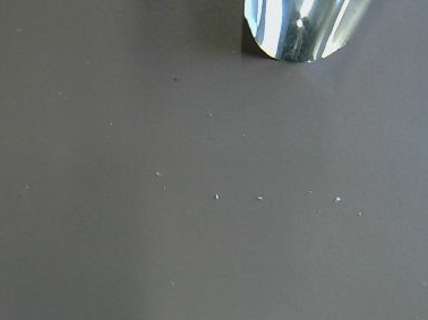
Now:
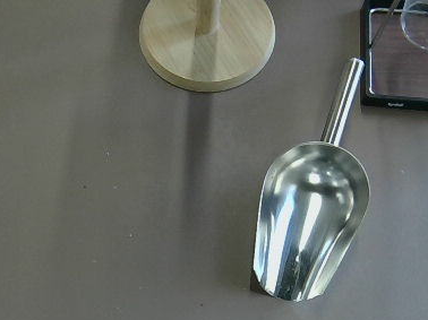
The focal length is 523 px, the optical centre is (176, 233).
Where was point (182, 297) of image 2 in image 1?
[148, 72]
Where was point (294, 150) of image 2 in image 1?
out of view
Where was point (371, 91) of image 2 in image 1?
out of view
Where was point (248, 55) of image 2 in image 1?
out of view
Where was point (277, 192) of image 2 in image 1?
out of view
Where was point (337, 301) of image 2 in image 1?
[364, 58]
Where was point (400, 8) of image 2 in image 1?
out of view
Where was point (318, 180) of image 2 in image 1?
out of view
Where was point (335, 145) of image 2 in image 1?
out of view
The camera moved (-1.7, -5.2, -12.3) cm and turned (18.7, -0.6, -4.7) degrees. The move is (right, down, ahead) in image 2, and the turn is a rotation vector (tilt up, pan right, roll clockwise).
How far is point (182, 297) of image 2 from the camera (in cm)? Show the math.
Same point in image 1: (148, 72)
Lens distortion: small
Corrected for the turn = (148, 72) rotated by (-18.7, 0.6, 4.7) degrees = (160, 246)
Parallax in y = 246 − 297 = -51 px
Pixels from centre = 246 − 233 = 13 px
Depth = (focal length × move down − pixels from centre × move ahead) / parallax = (523 × (-5.2) − 13 × (-12.3)) / (-51) = (-2719.6 − (-159.9)) / (-51) = -2559.7 / (-51) = 50.2 cm
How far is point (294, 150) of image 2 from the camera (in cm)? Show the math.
Same point in image 1: out of view, so can't triangulate
Estimated depth ≈ 50.2 cm
